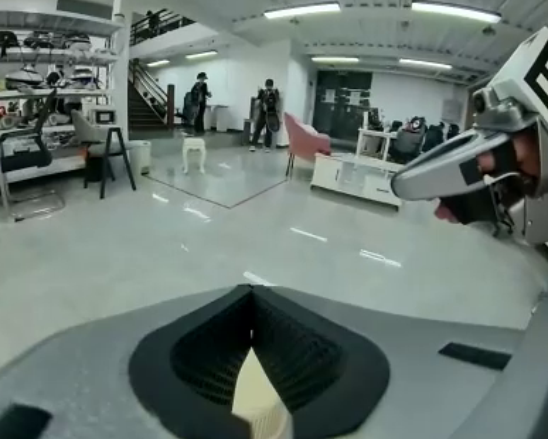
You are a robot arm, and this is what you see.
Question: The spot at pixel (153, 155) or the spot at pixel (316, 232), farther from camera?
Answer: The spot at pixel (153, 155)

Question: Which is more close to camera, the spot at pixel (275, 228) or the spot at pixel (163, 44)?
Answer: The spot at pixel (275, 228)

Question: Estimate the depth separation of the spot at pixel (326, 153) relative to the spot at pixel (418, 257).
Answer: 3.2 feet

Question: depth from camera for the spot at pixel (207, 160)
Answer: 10.7 feet

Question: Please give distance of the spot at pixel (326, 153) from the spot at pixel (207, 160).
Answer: 6.3 feet

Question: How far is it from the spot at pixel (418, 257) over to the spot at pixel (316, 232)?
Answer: 2.5 feet

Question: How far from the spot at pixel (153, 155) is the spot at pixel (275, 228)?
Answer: 9.4 feet

